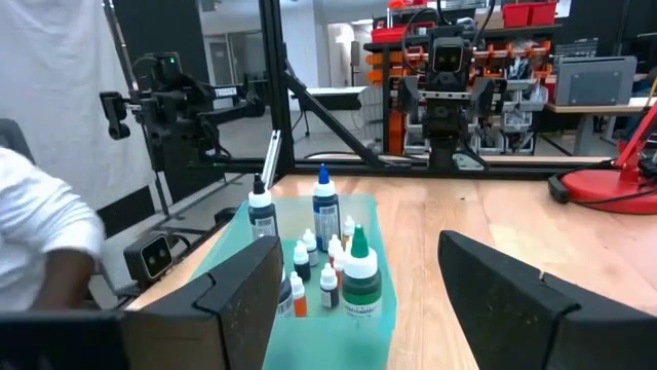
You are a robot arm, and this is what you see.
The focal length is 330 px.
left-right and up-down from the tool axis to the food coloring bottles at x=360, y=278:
right: 1.3 centimeters, then down: 10.3 centimeters
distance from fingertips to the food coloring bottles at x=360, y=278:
16.2 centimeters
